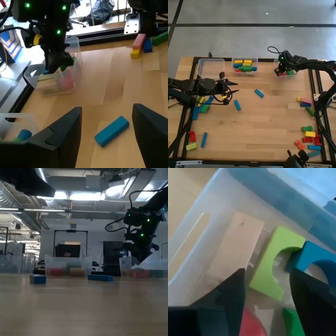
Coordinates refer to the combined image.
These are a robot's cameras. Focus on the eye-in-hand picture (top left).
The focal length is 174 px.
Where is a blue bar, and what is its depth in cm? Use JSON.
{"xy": [111, 131], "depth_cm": 35.1}
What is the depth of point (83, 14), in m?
2.97
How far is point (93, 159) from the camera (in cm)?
33.3
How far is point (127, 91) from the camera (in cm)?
44.3
